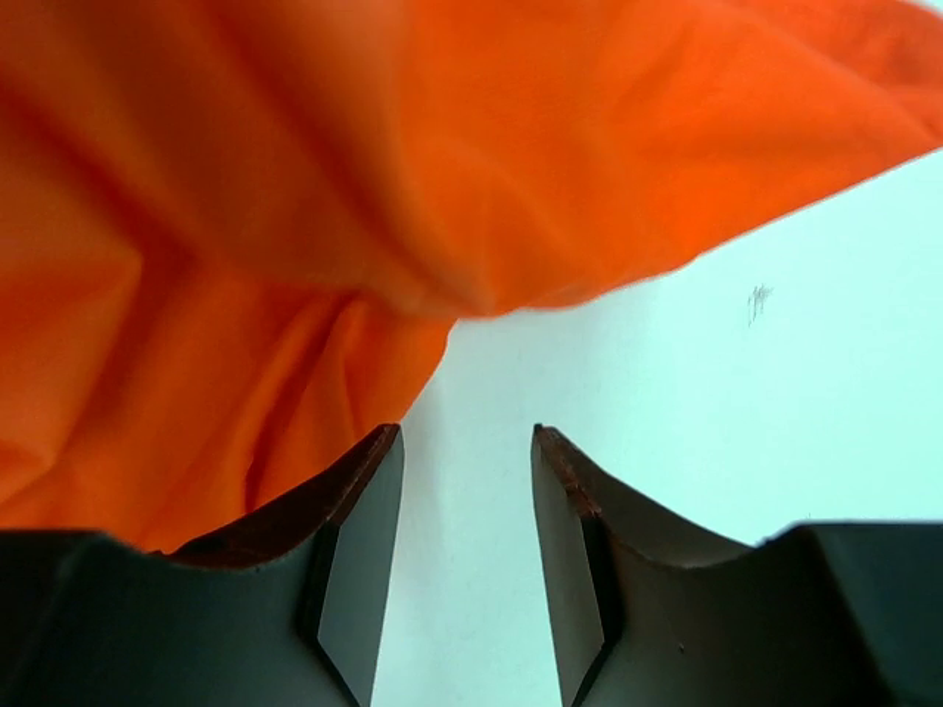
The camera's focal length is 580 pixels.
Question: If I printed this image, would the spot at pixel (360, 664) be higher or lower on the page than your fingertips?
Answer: Lower

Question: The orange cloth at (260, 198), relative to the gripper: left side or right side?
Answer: Left

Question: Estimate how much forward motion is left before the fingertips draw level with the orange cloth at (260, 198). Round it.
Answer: 0.06 metres

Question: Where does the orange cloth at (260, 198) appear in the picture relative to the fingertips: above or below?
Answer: Above

